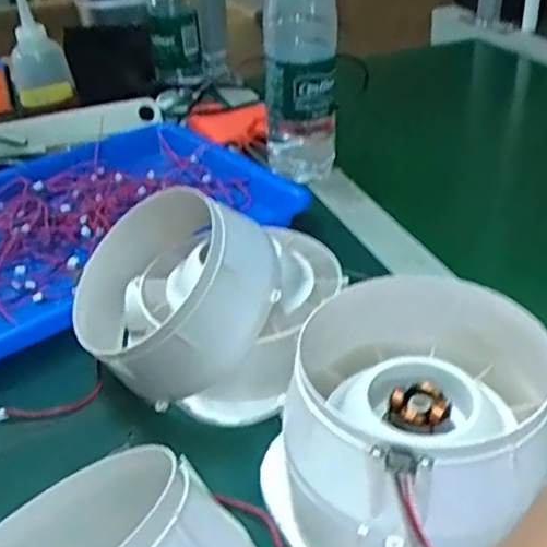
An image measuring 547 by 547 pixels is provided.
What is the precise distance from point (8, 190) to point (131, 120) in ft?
0.52

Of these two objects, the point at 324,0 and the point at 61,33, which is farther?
the point at 61,33

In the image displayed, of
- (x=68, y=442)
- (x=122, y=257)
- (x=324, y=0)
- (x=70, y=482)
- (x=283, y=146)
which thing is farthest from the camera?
(x=283, y=146)

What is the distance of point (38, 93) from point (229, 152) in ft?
0.71

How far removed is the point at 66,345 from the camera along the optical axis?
18.86 inches

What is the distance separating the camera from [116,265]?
46.9cm

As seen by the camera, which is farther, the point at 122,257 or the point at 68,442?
the point at 122,257

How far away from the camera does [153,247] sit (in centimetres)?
47.1

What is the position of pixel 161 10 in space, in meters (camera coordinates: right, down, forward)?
(-0.133, -0.311, 0.817)

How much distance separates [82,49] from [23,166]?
1.147 feet

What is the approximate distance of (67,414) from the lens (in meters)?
0.43

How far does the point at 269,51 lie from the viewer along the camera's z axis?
596 mm

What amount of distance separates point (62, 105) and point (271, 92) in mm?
289

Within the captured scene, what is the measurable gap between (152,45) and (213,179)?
297 millimetres

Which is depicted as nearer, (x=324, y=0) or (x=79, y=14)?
(x=324, y=0)

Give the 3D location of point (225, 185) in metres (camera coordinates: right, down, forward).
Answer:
(-0.044, -0.080, 0.632)

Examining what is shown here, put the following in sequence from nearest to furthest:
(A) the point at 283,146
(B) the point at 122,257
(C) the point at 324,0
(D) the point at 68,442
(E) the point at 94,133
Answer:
(D) the point at 68,442, (B) the point at 122,257, (C) the point at 324,0, (A) the point at 283,146, (E) the point at 94,133

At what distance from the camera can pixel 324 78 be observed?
60.1 centimetres

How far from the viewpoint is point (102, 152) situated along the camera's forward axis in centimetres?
67.5

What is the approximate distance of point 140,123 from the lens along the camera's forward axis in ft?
2.39

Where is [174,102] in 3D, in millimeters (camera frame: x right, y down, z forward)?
(-106, -182, 738)

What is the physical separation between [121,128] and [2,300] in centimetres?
26.7

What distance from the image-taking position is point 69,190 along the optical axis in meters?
0.65
